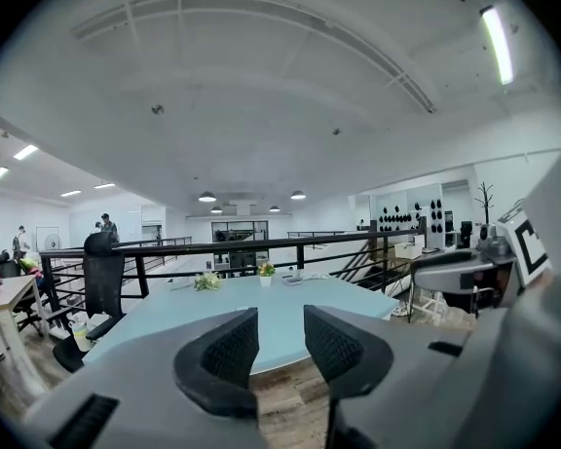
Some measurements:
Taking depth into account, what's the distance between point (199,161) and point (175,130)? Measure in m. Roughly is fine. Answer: Just about 1.4 m.
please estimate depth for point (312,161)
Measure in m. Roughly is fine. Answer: About 4.5 m.
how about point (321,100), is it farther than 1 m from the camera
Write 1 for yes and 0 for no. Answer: 1
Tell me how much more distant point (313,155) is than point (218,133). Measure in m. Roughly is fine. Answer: Depth difference is 1.2 m.
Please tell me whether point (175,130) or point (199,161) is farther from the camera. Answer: Farther: point (199,161)
